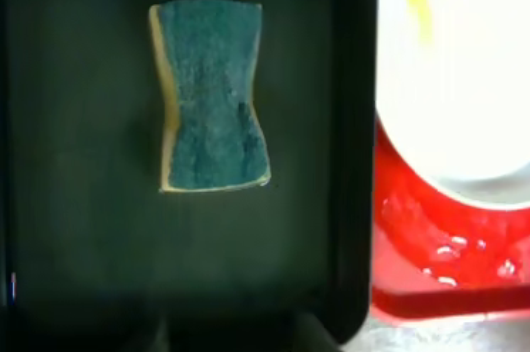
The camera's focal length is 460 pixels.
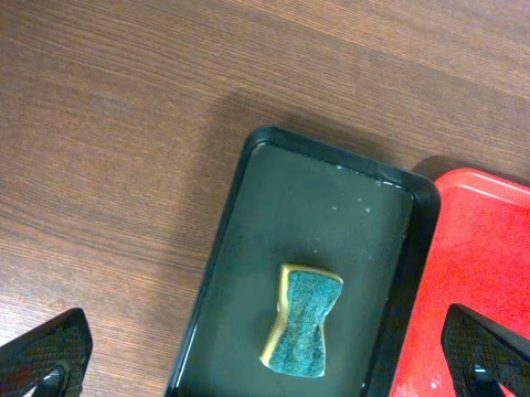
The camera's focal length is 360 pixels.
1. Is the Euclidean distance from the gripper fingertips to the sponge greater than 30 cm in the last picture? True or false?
False.
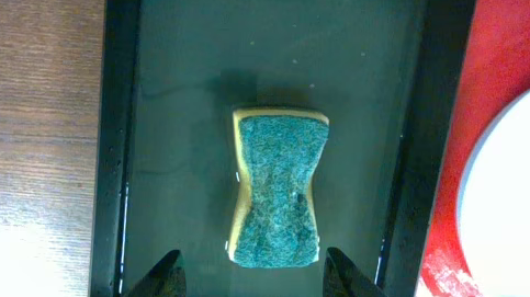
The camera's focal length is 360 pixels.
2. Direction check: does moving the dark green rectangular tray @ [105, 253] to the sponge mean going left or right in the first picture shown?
Right.
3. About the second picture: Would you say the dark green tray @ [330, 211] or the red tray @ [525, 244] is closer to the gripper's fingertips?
The dark green tray.
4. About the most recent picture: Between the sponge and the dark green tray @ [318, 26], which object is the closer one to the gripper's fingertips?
The sponge.
